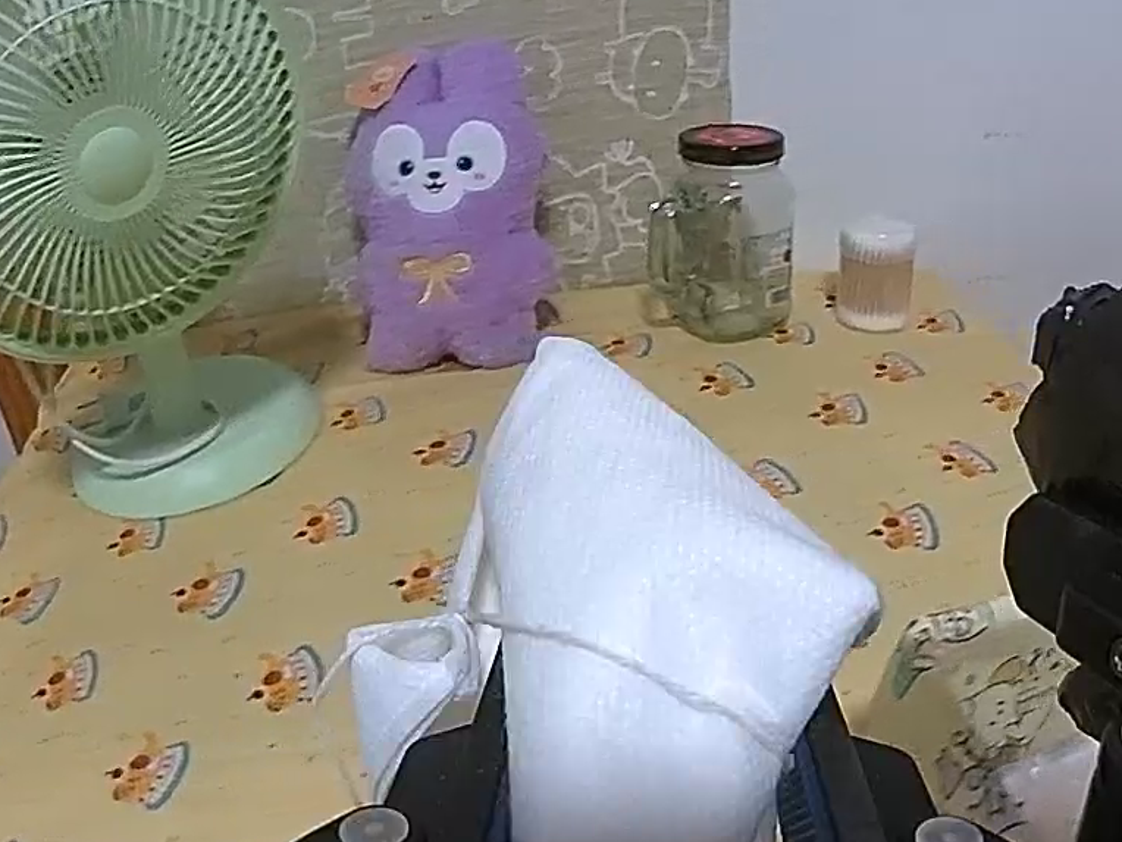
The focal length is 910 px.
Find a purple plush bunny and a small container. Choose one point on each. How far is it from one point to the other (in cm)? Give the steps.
Purple plush bunny: at (450, 160), depth ≈ 56.6 cm
Small container: at (727, 213), depth ≈ 59.0 cm
Difference in the image plane ≈ 18.5 cm
Depth difference = 59.0 − 56.6 = 2.4 cm
Total distance = √(difference in the image plane² + depth difference²) = √(18.5² + 2.4²) = 18.7 cm
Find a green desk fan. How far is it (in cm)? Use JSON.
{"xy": [91, 147], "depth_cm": 32.7}
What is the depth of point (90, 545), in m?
0.44
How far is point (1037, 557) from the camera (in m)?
0.12
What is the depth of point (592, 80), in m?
0.64
